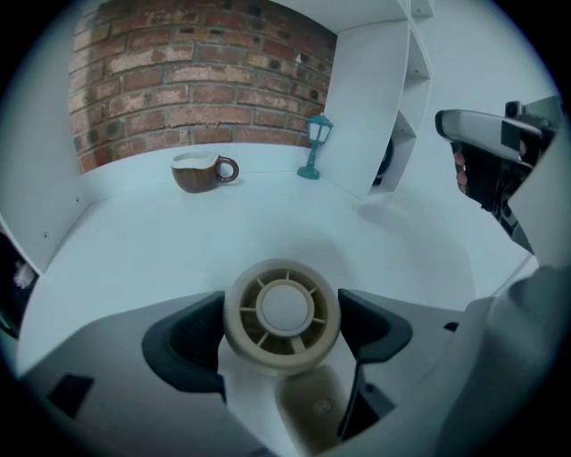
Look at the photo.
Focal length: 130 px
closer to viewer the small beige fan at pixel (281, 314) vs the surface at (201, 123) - the small beige fan at pixel (281, 314)
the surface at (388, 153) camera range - 14.8 inches
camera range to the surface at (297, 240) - 7.9 inches
